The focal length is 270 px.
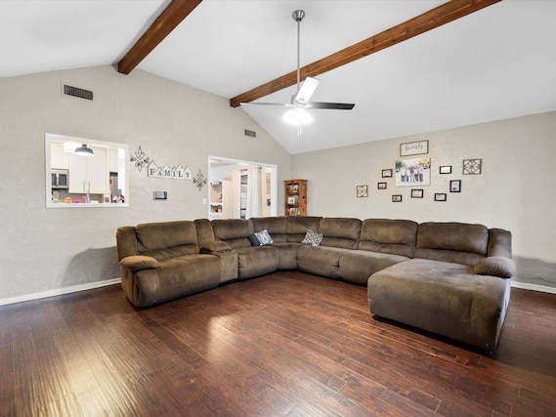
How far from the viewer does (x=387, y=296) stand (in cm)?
274

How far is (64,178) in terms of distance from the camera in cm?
541

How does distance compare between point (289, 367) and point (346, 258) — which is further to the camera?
point (346, 258)

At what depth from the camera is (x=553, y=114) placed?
3.81 m

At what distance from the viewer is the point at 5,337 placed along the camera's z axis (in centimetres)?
254

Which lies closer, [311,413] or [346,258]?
[311,413]

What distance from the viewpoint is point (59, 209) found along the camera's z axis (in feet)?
12.4

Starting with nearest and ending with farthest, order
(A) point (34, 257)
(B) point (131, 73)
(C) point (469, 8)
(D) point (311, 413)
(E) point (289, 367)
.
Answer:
(D) point (311, 413), (E) point (289, 367), (C) point (469, 8), (A) point (34, 257), (B) point (131, 73)

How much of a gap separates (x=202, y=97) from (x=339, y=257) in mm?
4105

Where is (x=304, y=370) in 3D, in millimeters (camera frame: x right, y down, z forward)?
(198, 1207, 1987)

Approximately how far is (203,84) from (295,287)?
4.09 metres

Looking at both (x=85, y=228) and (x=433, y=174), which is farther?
(x=433, y=174)

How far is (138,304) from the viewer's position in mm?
3129

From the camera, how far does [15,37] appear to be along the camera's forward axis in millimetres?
2569

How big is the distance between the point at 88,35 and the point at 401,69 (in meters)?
4.04

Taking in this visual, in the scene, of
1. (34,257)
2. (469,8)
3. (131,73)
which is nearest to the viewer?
(469,8)

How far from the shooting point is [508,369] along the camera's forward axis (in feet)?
6.55

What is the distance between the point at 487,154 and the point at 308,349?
4337 millimetres

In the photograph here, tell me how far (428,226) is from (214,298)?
3.34m

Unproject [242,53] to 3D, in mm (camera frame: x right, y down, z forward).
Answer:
(-517, -2297, 3963)

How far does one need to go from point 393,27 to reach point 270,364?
151 inches

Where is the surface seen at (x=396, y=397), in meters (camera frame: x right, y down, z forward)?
(0.76, 1.21, 1.70)

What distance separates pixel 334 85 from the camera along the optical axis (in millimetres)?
4542
